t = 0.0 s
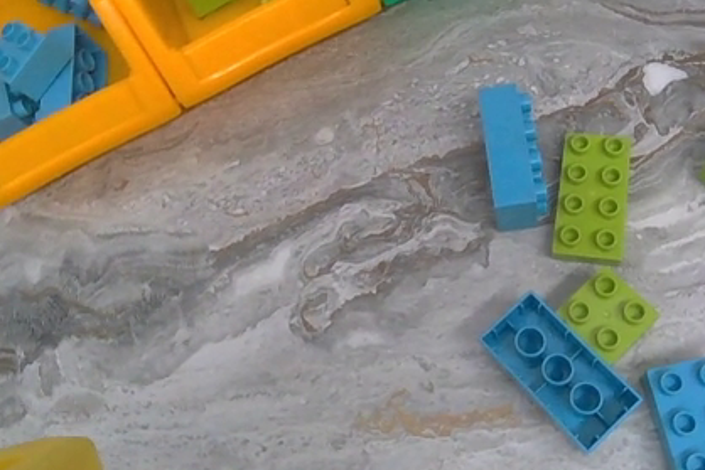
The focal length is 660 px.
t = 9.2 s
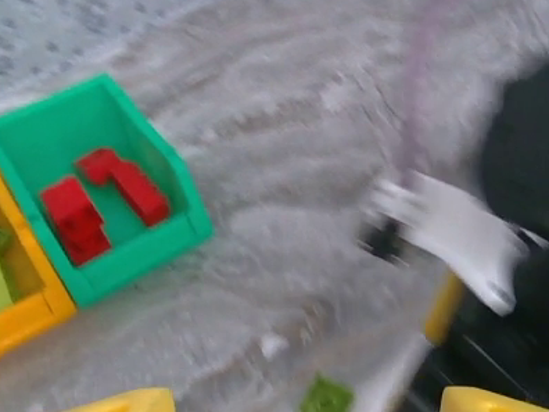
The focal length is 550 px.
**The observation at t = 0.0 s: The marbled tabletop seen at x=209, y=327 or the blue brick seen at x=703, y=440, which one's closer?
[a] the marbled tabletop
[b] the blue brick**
[b]

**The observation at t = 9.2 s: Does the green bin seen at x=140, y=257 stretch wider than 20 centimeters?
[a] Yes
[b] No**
[b]

